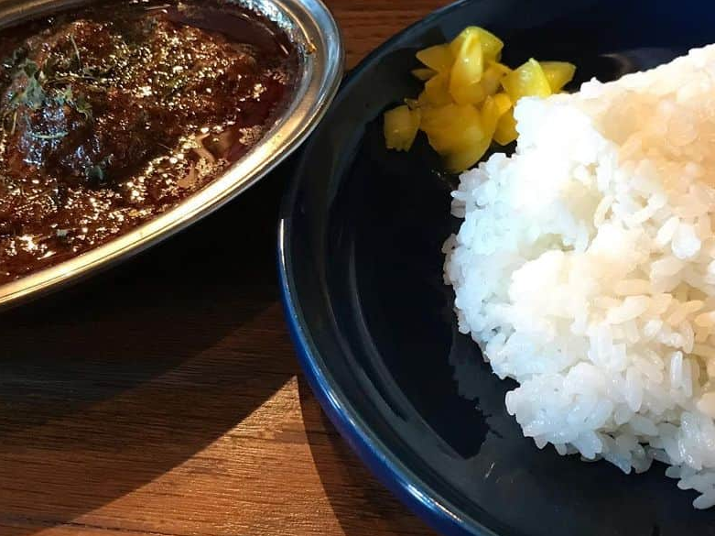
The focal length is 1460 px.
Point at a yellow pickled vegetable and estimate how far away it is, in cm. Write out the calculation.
Position in the image: (469, 98)
Opposite edges: (385, 140), (569, 62)
Apparent size = √((569 - 385)² + (140 - 62)²) = 200 px
Actual size ≈ 5.8 cm
Distance = focal length · actual size / apparent size = 1460 · 5.8 / 200 = 42.3 cm
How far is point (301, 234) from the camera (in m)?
0.378
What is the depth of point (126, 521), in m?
0.354
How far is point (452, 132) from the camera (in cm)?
42.0
